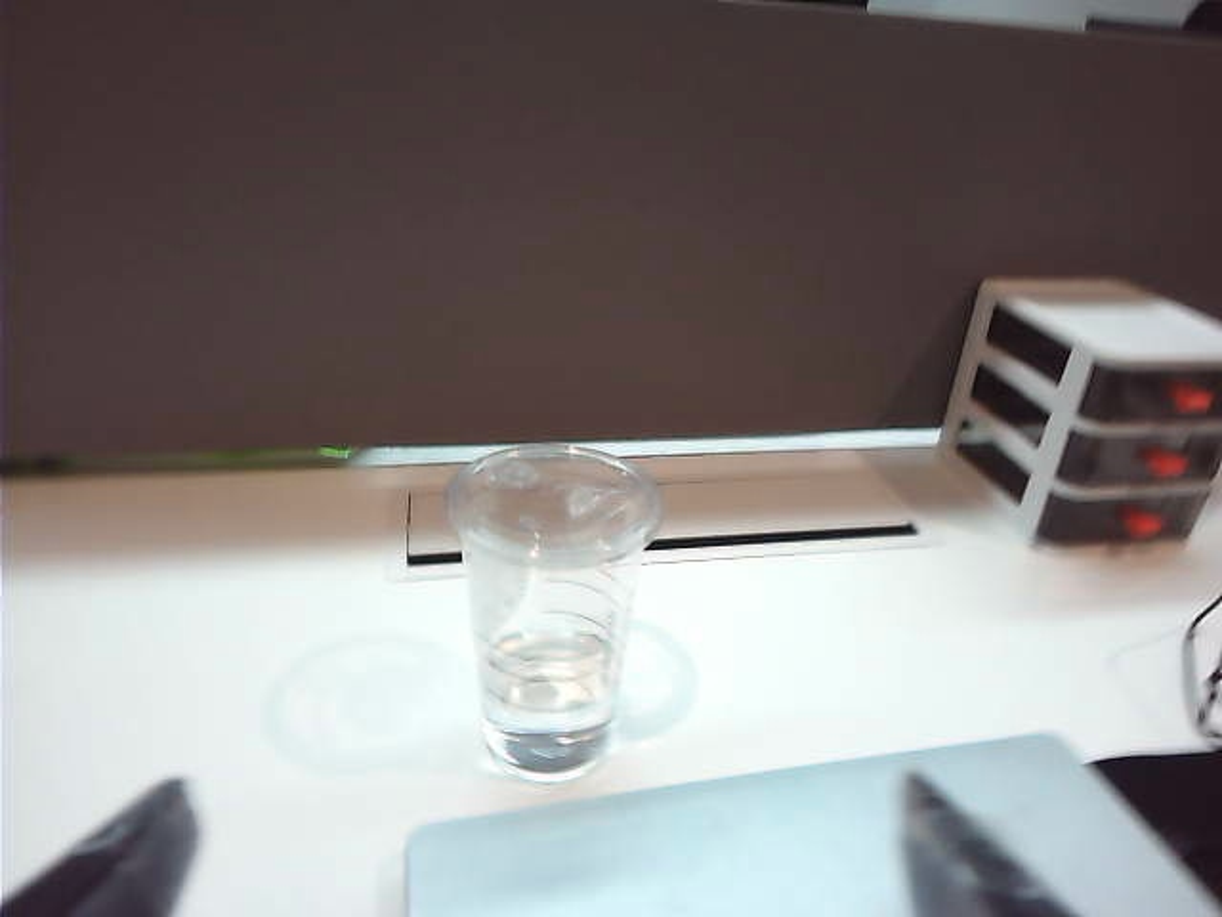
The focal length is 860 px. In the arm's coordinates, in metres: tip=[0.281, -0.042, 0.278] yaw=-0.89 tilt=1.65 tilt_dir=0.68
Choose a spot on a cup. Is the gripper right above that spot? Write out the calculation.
Cup: pixel (554, 520)
Where the gripper would land: below the image
Offset right in the image ≈ -0.018 m
Offset up in the image ≈ 0.251 m
Image right, in the arm's axes = (cos(yaw), sin(yaw)) = (cos(-0.89), sin(-0.89)) = (0.629, -0.777)
Image up, in the arm's axes = (-sin(yaw), cos(yaw)) = (0.777, 0.629)
Move = offset right · image right + offset up · image up = -0.018 · (0.629, -0.777) + 0.251 · (0.777, 0.629) = (0.184, 0.172) m
Target = tip + move = (0.281, -0.042) + (0.184, 0.172) = (0.465, 0.130) m
Length of the move = √(0.184² + 0.172²) = 0.252 m
Lined up (within 0.02 m)? 0.252 ≥ 0.02, so no
